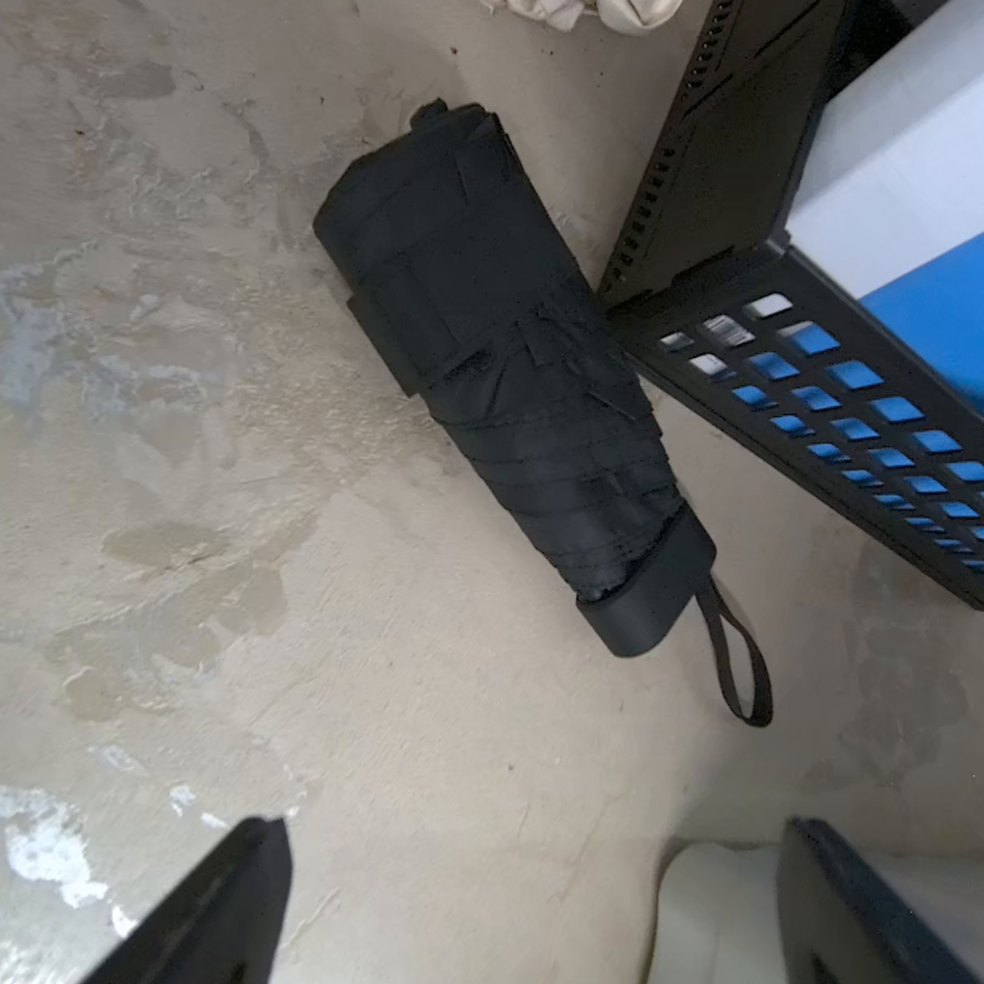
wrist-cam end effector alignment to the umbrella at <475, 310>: 1.7 cm left, then 4.7 cm up
